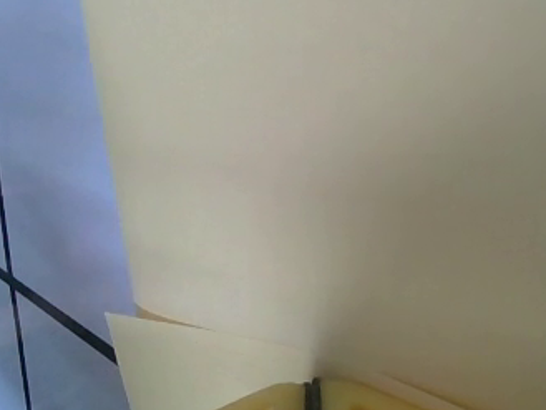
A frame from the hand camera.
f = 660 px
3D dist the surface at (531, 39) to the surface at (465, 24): 0.008 metres
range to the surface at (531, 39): 0.061 metres
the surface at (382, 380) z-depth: 0.086 metres
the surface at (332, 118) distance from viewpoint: 0.083 metres
